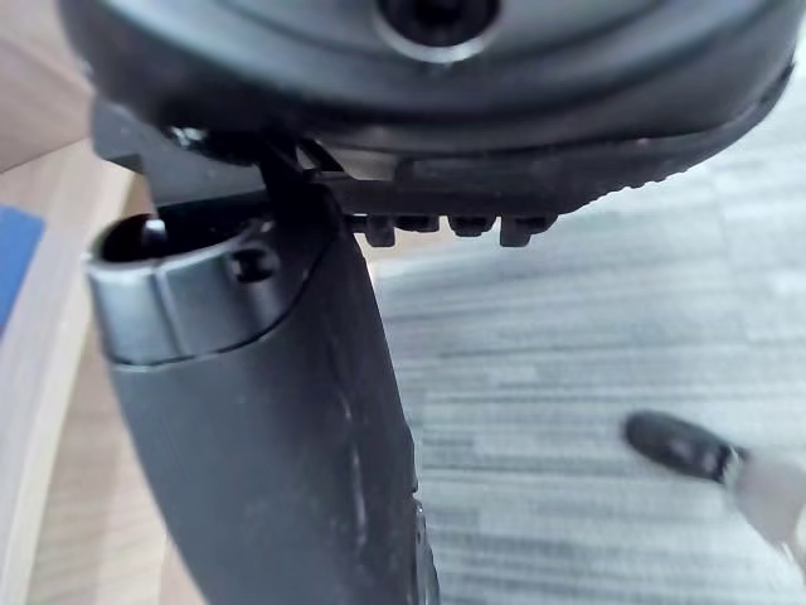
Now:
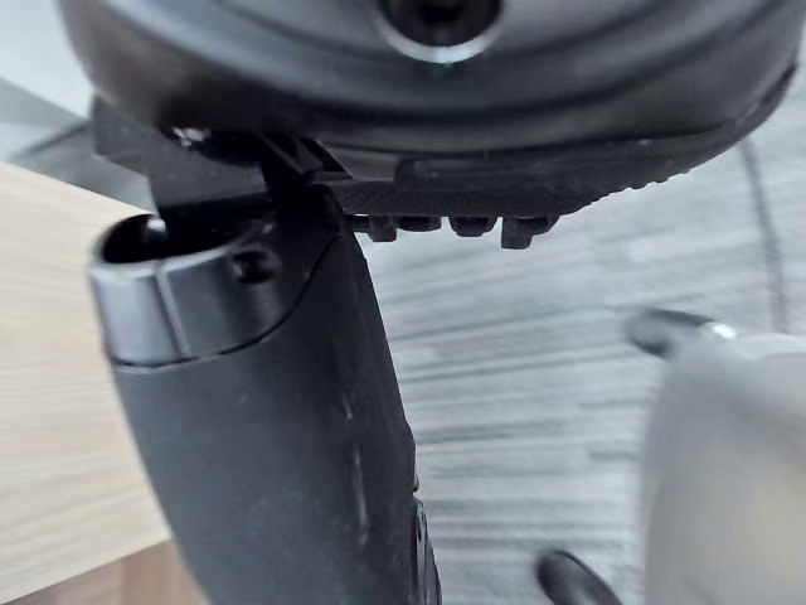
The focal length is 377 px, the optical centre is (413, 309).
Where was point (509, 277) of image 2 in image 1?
[597, 280]
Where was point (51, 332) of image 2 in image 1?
hidden
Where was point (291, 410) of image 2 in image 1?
on the gripper
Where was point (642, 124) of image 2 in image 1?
on the gripper
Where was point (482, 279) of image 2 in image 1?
[565, 279]
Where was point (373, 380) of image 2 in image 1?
on the gripper
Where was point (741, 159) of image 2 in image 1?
out of view
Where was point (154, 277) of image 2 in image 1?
on the gripper
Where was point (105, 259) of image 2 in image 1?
on the gripper
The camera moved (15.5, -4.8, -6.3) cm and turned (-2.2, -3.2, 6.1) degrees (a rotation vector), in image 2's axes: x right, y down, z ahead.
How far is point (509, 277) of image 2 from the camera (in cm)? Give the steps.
In image 1: (597, 280)
Lens distortion: small
With the camera's turn undone = (597, 280) rotated by (2.2, 3.2, -6.1) degrees = (620, 243)
Parallax in x = 620 - 509 = 111 px
Pixels from centre = 620 - 413 = 207 px
Depth = (focal length * move right - pixels from centre * move ahead) / parallax = (377 * 15.5 - 207 * (-6.3)) / 111 = (5843.5 - (-1304.1)) / 111 = 7147.6 / 111 = 64.4 cm
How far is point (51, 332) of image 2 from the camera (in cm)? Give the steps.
In image 1: hidden, so can't triangulate
Depth ≈ 40.9 cm
